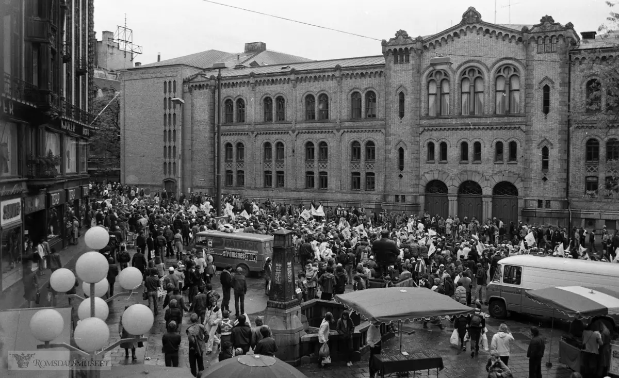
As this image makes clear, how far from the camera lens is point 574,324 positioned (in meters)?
14.7

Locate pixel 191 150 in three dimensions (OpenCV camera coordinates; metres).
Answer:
(-11.22, -3.62, 53.88)

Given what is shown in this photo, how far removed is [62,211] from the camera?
28656mm

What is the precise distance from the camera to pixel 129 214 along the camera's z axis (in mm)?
33688

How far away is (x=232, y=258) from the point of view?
24859 mm

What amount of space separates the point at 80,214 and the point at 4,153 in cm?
1704

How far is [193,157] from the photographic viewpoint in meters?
53.8

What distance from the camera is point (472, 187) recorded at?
1607 inches

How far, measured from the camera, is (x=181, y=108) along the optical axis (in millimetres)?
53625

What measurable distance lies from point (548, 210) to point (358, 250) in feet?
60.2

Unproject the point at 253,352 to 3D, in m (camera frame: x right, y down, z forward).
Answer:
(-1.29, 3.79, 13.15)

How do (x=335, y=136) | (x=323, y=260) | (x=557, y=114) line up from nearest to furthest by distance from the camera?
(x=323, y=260) → (x=557, y=114) → (x=335, y=136)

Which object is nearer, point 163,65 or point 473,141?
point 473,141

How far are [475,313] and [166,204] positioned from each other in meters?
31.6

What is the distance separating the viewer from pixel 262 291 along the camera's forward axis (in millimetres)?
22547

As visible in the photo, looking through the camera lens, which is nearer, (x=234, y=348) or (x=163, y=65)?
(x=234, y=348)

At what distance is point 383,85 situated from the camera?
44.4m

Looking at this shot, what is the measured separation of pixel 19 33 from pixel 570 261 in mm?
19426

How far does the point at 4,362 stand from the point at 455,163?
120ft

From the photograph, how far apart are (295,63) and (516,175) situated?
23241 millimetres

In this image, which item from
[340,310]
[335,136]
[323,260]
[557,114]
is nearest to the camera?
[340,310]

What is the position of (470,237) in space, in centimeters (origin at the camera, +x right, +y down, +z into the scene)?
(859, 259, 3039)

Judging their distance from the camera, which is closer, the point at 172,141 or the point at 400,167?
the point at 400,167
